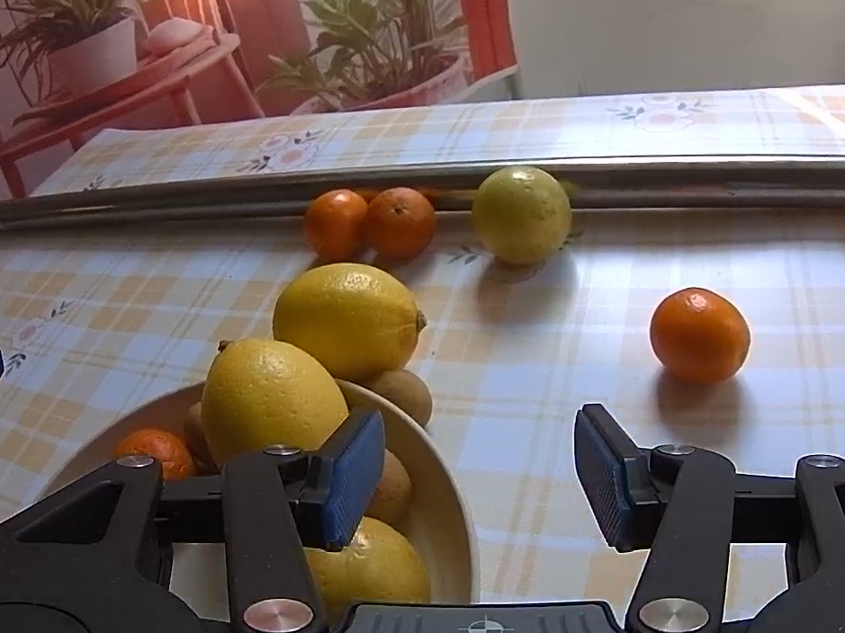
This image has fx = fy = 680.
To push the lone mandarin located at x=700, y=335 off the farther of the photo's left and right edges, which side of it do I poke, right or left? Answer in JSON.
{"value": "right"}
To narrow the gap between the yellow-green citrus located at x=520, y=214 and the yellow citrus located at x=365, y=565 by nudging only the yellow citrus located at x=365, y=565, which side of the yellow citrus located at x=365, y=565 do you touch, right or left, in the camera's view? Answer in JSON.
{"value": "left"}
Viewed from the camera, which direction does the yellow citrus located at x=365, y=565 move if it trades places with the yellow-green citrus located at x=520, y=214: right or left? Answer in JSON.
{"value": "right"}
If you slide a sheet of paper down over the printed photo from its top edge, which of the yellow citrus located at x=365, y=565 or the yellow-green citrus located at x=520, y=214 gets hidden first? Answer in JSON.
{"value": "the yellow-green citrus"}
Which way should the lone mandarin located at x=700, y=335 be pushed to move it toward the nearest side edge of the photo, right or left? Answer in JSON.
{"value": "right"}
